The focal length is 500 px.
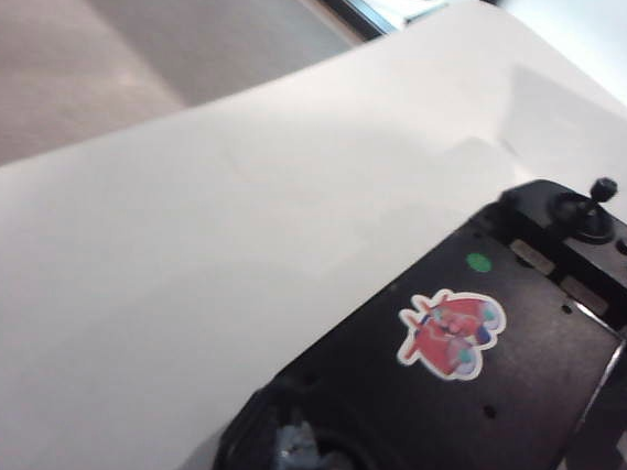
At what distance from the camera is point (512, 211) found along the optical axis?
22.6 cm

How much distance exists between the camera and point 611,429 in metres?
0.215

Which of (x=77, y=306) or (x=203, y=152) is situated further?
(x=203, y=152)

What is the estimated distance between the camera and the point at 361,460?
138 millimetres

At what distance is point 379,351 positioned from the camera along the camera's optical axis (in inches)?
6.69

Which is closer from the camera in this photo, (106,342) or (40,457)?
(40,457)

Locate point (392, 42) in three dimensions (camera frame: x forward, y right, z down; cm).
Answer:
(34.5, 5.5, -13.4)

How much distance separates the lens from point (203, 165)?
230 millimetres

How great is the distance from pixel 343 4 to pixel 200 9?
48.4cm

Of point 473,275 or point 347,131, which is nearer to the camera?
point 473,275

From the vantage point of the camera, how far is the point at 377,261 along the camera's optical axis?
22.9 centimetres

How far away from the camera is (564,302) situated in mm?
208

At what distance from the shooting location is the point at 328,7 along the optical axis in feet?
5.616

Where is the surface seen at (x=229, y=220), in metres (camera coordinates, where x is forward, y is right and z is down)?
(0.217, -0.036, -0.006)

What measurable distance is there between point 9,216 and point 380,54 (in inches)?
9.46

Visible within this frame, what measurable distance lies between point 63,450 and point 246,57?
1.395 m

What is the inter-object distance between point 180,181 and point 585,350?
7.12 inches
